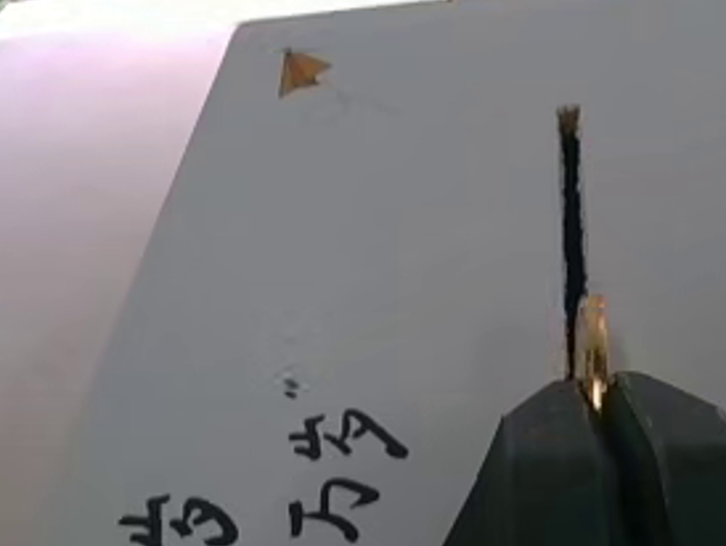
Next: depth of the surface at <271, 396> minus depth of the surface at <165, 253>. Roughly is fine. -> about -29 mm
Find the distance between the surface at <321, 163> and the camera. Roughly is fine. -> about 161 mm
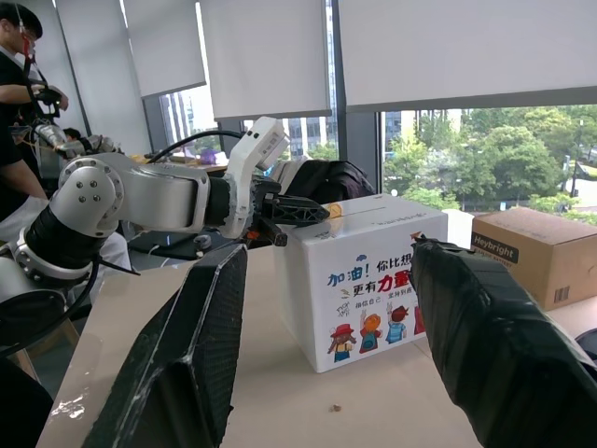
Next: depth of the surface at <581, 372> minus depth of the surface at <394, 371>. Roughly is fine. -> about -330 mm
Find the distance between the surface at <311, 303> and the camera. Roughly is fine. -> about 366 mm
